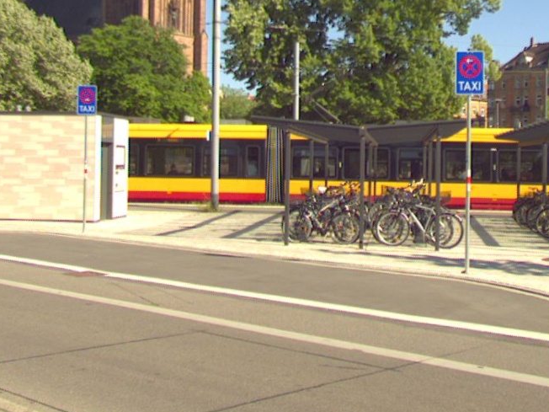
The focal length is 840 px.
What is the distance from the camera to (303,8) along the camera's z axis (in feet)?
224

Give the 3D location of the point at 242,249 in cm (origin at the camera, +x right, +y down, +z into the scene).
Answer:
(-60, 79, 1615)

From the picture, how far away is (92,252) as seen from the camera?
1572 centimetres

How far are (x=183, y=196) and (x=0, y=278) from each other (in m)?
21.9

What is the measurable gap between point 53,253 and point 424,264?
21.7ft

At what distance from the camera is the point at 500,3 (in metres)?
58.7

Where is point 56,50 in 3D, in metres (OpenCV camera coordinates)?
(-18.97, -13.24, 73.45)

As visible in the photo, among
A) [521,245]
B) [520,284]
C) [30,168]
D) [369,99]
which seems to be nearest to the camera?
[520,284]

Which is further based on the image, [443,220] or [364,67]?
[364,67]

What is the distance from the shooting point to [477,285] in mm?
11198

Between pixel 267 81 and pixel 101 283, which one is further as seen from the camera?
pixel 267 81

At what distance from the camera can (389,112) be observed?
5632 cm

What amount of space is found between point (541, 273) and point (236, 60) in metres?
49.0

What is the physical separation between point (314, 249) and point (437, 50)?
44.7 meters

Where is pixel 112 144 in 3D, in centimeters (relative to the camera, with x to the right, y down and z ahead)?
(-455, -170, 2374)

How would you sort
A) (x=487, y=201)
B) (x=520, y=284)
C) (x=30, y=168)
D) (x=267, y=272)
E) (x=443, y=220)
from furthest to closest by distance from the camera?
(x=487, y=201) → (x=30, y=168) → (x=443, y=220) → (x=267, y=272) → (x=520, y=284)

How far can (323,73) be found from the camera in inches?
2444

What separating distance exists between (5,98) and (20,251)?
210 feet

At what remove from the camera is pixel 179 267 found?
1346cm

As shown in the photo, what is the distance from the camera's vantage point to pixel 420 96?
57.1 metres

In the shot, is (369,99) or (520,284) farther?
(369,99)

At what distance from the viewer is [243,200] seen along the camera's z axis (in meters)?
33.4

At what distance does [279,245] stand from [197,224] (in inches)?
266
